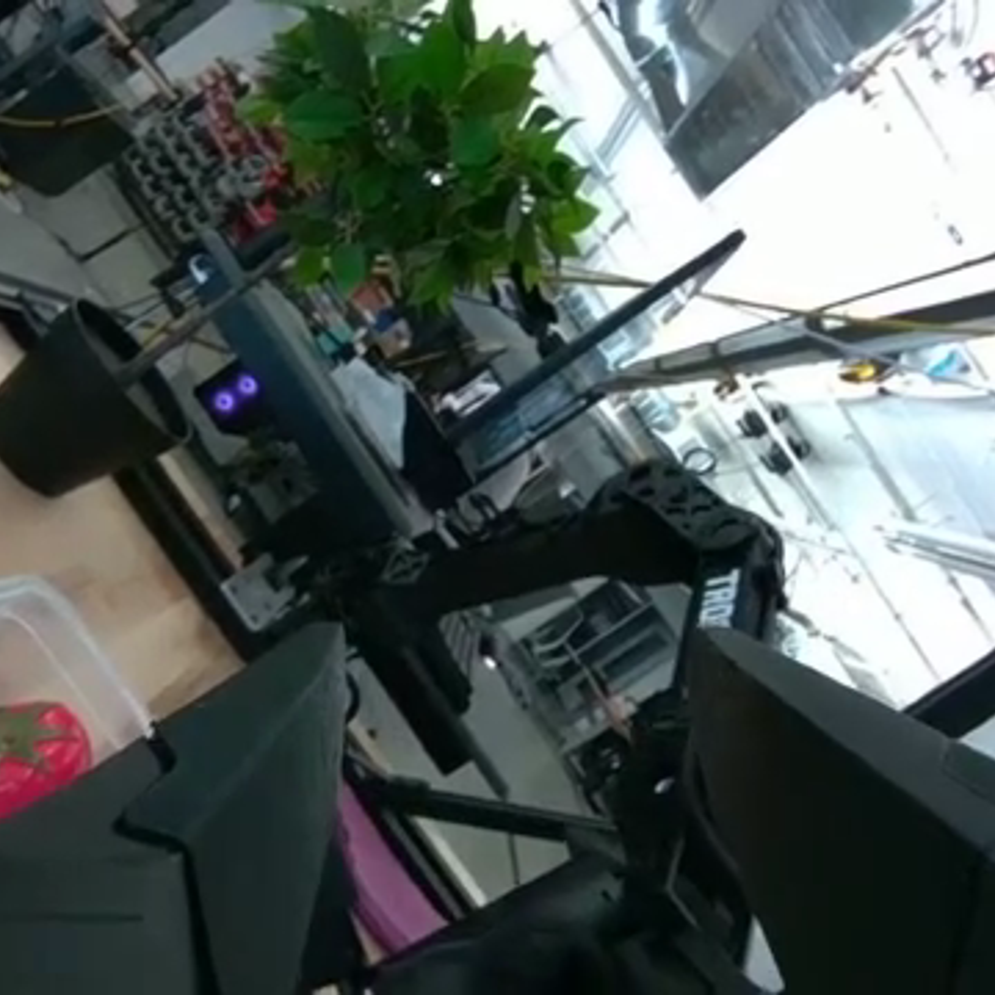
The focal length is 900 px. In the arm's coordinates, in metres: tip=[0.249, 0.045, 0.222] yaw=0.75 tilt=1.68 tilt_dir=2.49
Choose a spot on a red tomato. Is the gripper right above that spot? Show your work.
Red tomato: at (23, 755)
Spot straight below the gripper: left of the picture
Error right in the picture: about -0.005 m (measured parallel to the ground, though from here the point appears right of the landing spot)
Error up in the picture: about 0.243 m
Picture right, in the arm's axes = (cos(yaw), sin(yaw)) = (cos(0.75), sin(0.75)) = (0.732, 0.682)
Picture up, in the arm's axes = (-sin(yaw), cos(yaw)) = (-0.682, 0.732)
Move = error right * picture right + error up * picture up = -0.005 * (0.732, 0.682) + 0.243 * (-0.682, 0.732) = (-0.169, 0.174) m
Target = tip + move = (0.249, 0.045) + (-0.169, 0.174) = (0.080, 0.219) m
Length of the move = sqrt((-0.169)^2 + 0.174^2) = 0.243 m
Lined up (within 0.02 m)? 0.243 >= 0.02, so no
